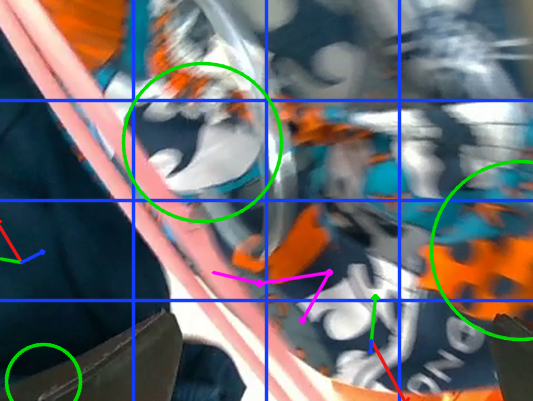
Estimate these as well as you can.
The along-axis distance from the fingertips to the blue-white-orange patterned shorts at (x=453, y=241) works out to 0.065 m.
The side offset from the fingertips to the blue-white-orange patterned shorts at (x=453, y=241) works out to 0.045 m right.
